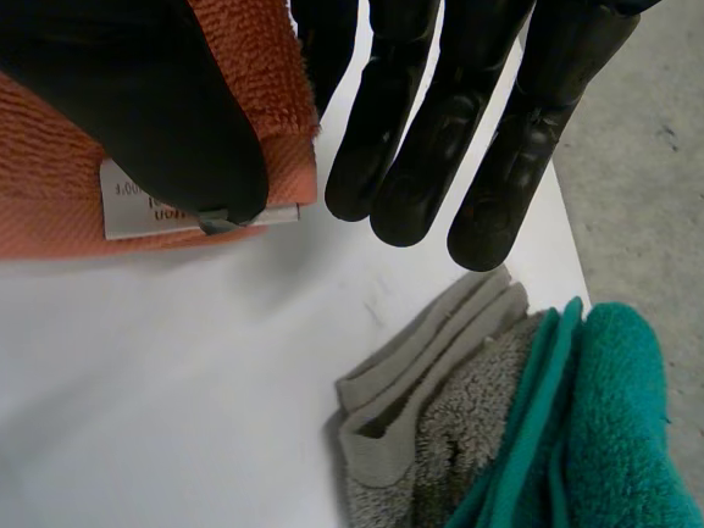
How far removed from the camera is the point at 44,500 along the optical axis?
123 mm

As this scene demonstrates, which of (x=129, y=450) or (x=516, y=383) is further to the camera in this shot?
(x=516, y=383)

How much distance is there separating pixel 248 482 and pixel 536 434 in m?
0.112

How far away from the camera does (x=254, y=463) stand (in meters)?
0.174

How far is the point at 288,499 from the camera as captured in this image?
0.603 feet

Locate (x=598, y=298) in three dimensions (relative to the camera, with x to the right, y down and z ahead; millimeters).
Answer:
(285, 39, 567)

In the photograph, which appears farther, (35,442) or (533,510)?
(533,510)

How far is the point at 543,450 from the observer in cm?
18.9

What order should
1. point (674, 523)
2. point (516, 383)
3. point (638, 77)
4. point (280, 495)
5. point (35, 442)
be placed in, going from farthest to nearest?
point (638, 77) > point (516, 383) > point (280, 495) > point (674, 523) > point (35, 442)

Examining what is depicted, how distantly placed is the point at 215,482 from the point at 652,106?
1.674 ft

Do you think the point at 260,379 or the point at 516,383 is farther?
the point at 516,383

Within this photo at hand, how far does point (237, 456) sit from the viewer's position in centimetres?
16.9

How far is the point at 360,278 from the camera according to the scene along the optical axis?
0.236 metres

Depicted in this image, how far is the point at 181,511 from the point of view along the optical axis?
0.151 m

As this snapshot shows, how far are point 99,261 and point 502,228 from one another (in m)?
0.115

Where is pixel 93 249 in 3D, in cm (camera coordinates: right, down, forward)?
(-7.3, -0.4, 13.2)

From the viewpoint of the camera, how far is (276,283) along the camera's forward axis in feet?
0.638

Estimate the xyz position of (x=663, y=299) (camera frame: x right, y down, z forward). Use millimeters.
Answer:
(336, 38, 529)

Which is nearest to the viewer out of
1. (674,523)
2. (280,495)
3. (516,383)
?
(674,523)

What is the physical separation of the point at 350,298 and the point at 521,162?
12.6 centimetres

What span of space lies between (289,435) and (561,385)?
0.125m

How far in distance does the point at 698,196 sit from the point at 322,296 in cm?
44.5

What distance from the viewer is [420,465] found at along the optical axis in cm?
18.8
